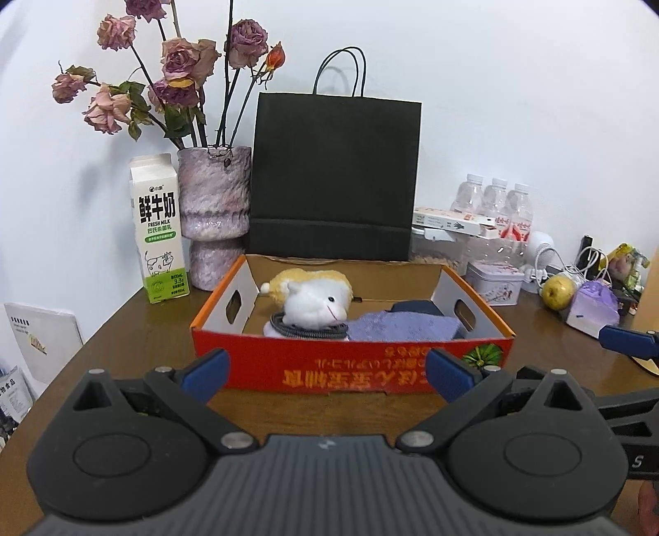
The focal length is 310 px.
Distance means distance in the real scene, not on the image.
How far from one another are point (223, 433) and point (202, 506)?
24mm

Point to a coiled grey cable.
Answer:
(307, 330)

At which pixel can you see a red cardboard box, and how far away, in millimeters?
(350, 365), 274 millimeters

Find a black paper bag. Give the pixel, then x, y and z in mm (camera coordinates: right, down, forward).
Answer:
(334, 177), at (10, -144, 444)

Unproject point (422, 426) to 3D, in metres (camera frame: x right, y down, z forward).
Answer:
(0.023, 0.036, 0.065)

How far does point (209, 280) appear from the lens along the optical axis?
0.489m

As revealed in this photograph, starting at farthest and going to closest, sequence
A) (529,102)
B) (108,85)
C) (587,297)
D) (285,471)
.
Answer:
(529,102) → (587,297) → (108,85) → (285,471)

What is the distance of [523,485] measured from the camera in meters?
0.038

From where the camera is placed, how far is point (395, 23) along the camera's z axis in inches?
17.14

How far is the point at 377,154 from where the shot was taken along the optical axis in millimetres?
429

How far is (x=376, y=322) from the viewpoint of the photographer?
408 mm

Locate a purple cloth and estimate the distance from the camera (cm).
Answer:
[406, 328], 37.3 cm

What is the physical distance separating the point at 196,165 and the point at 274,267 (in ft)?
0.657

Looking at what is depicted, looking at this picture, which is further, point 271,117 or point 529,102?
point 529,102

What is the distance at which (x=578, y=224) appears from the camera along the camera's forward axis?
0.590 m

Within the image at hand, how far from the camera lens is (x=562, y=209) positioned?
57.6cm

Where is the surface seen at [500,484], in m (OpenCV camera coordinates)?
(0.032, 0.039, 0.040)

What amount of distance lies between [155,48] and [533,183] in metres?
0.866

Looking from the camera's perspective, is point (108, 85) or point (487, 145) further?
point (487, 145)

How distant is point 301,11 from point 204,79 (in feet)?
0.944

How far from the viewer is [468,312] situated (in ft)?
1.239

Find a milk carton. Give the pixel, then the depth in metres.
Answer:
[159,229], 0.414 metres
